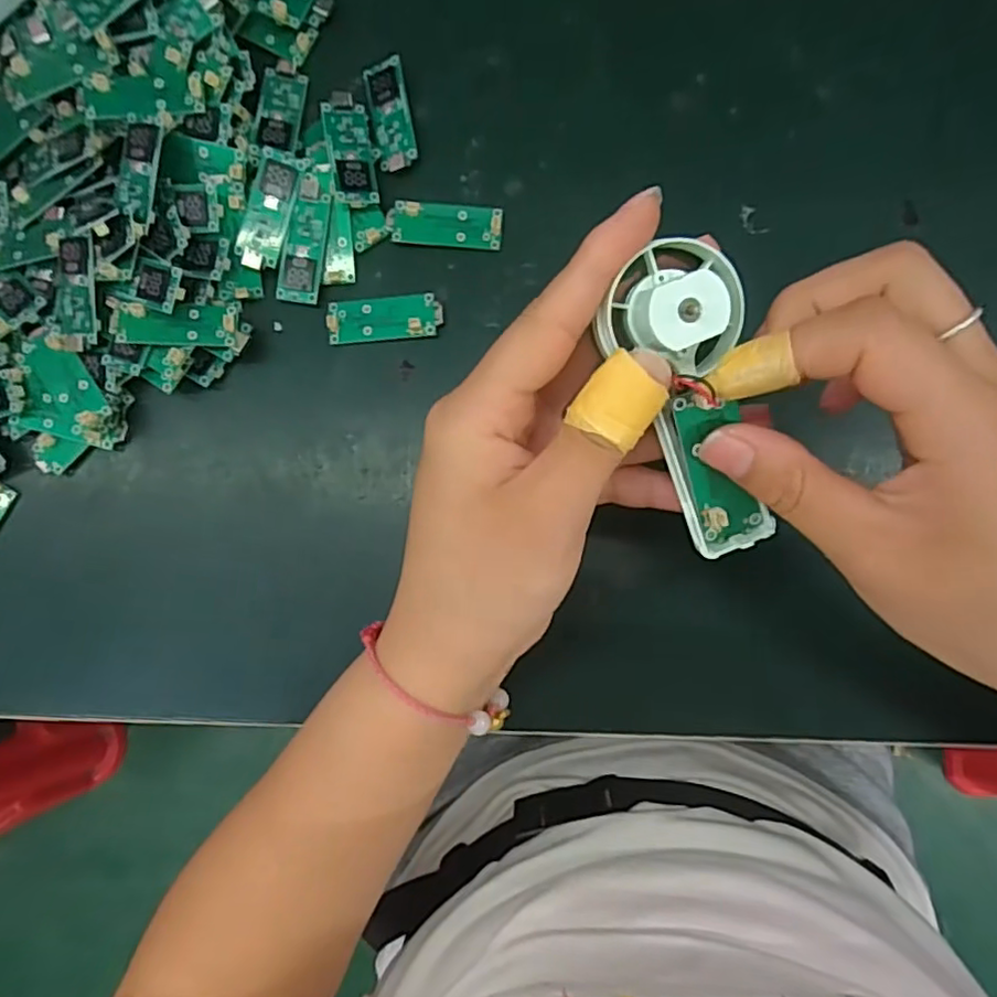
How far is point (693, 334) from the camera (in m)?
0.180
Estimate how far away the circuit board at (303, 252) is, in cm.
29.3
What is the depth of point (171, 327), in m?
0.280
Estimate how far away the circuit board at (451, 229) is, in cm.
29.5
